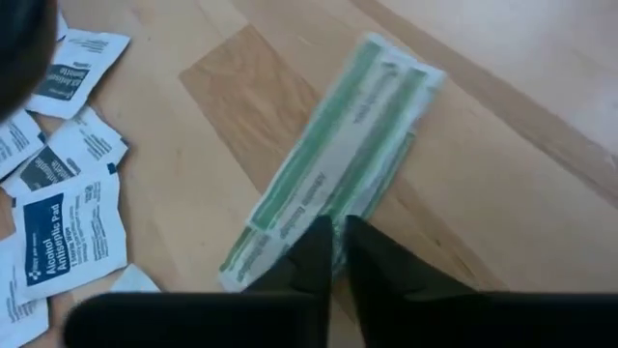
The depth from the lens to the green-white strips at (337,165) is 4.8 in.
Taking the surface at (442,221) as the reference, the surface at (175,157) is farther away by 1.3 in.
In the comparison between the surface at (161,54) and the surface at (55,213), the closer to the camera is the surface at (55,213).
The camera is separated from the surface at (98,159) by 5.7 in.
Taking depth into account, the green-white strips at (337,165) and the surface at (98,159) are 4.4 in apart.
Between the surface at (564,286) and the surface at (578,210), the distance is 1.0 in.
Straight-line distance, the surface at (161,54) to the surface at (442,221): 6.2 in.
